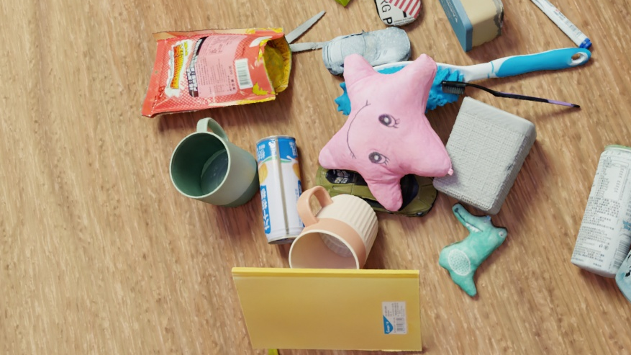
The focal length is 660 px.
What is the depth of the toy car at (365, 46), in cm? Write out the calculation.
Opposite edges: (322, 59), (409, 40)
Real size across the view ≈ 12.0 cm
Apparent size = √((409 − 322)² + (59 − 40)²) = 89 px
Depth = focal length × real size ÷ apparent size = 660 × 12.0 ÷ 89 = 89.0 cm
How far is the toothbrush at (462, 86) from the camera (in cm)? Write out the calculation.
Opposite edges: (441, 89), (579, 105)
Real size across the view ≈ 16.8 cm
Apparent size = √((579 − 441)² + (105 − 89)²) = 139 px
Depth = focal length × real size ÷ apparent size = 660 × 16.8 ÷ 139 = 79.8 cm
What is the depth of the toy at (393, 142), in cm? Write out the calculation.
Opposite edges: (392, 72), (392, 211)
Real size across the view ≈ 16.2 cm
Apparent size = 211 − 72 = 139 px
Depth = focal length × real size ÷ apparent size = 660 × 16.2 ÷ 139 = 76.9 cm
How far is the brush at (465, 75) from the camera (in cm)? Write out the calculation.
Opposite edges: (341, 83), (587, 62)
Real size across the view ≈ 31.1 cm
Apparent size = √((587 − 341)² + (83 − 62)²) = 247 px
Depth = focal length × real size ÷ apparent size = 660 × 31.1 ÷ 247 = 83.1 cm
